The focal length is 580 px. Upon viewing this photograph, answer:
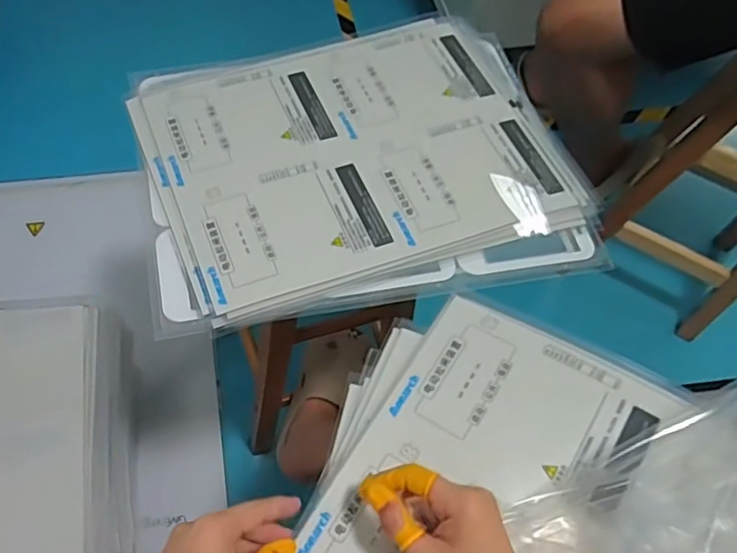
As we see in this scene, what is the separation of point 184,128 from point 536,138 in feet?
1.209

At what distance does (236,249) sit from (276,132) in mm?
147

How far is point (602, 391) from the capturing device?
19.89 inches

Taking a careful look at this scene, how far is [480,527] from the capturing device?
0.369m

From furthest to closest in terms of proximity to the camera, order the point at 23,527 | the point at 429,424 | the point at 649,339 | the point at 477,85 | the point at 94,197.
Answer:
the point at 649,339
the point at 94,197
the point at 23,527
the point at 477,85
the point at 429,424

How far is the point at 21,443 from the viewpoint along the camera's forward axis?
82.3 centimetres

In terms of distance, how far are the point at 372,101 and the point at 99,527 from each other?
63.4 cm

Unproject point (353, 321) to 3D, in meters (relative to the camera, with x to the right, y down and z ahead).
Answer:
(-0.023, 0.058, 0.764)

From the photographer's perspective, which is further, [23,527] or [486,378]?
[23,527]

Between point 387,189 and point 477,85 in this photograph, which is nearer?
point 387,189

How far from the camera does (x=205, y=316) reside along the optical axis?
50.1cm

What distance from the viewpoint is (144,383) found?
1020 mm

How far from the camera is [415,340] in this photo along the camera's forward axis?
52.5 centimetres

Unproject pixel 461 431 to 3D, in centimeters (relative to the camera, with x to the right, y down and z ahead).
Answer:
(7.1, 12.4, 47.8)

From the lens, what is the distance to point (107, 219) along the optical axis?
1291mm

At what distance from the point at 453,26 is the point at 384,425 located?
1.608 feet

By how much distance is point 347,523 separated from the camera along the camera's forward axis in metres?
0.424

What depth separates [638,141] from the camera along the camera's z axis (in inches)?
49.25

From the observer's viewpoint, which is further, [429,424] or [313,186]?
[313,186]

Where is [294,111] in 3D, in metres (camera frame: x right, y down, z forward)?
(-0.082, -0.175, 0.630)

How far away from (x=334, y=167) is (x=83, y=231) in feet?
3.010

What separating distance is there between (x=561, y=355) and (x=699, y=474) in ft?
0.403

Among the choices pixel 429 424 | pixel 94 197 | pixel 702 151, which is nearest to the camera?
pixel 429 424
